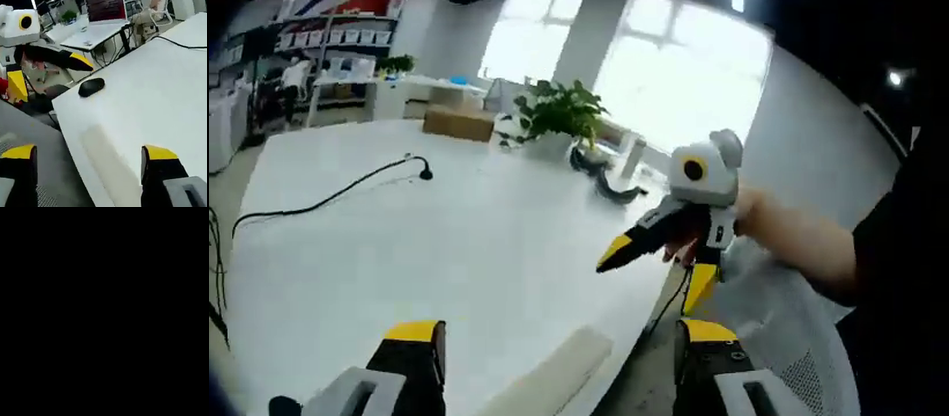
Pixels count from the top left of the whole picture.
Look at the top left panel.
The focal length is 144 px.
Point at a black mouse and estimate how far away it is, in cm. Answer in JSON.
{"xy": [91, 86], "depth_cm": 48.6}
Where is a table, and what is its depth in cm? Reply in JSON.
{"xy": [201, 108], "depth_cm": 25.2}
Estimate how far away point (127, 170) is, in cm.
23.2
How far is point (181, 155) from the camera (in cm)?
20.3
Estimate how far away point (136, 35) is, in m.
2.148
